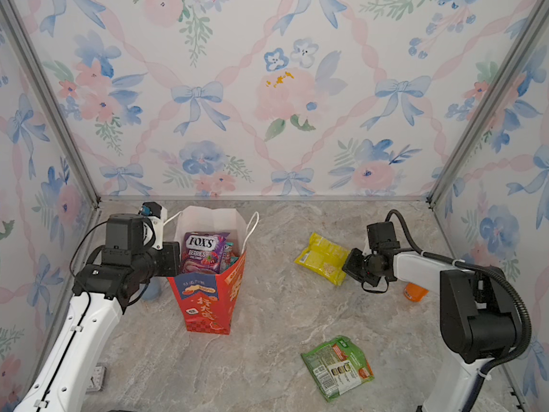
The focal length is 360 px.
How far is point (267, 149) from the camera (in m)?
1.125
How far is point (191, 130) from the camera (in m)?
1.069
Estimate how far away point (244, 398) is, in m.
0.826
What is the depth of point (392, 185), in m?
1.240
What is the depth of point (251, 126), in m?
1.059
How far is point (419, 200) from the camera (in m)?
1.242
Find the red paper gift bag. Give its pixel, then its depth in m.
(206, 302), 0.810 m
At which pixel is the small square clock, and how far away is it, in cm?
(96, 383), 81.8 cm
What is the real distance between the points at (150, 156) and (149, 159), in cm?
1.0
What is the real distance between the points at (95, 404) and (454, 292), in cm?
77.8
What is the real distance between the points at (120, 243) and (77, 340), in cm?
16.9
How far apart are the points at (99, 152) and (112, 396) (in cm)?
71.6
